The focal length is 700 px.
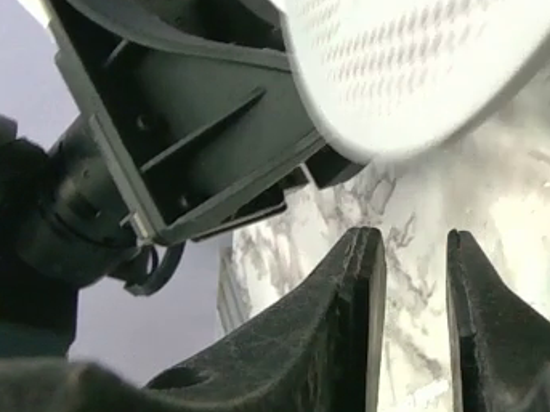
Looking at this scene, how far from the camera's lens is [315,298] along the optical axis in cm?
10.5

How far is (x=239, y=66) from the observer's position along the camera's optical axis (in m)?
0.22

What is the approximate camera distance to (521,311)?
94 millimetres

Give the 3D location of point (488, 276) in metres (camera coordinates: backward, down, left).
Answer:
(-0.109, 0.012, -0.034)

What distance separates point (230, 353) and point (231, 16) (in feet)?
0.72

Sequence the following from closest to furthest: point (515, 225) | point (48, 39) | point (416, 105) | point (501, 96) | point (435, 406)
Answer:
point (501, 96) → point (416, 105) → point (515, 225) → point (435, 406) → point (48, 39)

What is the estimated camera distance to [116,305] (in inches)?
30.89

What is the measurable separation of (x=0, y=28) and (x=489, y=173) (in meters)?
0.56

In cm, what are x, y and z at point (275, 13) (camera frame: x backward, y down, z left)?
(-28.4, -7.8, 0.0)

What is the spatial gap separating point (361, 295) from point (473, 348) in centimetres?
3.2

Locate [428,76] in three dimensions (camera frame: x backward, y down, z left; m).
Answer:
(-0.102, -0.020, -0.023)

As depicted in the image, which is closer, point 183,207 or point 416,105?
point 416,105

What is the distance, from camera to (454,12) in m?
0.10

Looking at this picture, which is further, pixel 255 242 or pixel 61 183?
pixel 255 242

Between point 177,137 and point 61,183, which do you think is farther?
point 61,183

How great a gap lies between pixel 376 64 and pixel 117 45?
0.468 ft

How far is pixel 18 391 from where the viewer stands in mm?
38

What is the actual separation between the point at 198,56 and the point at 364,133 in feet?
0.37

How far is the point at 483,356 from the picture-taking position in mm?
78

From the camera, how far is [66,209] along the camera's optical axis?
30.2 cm

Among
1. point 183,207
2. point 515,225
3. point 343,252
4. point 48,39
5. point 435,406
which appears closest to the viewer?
point 343,252

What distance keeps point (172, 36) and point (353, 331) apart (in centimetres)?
15.0

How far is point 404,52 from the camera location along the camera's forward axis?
111 mm
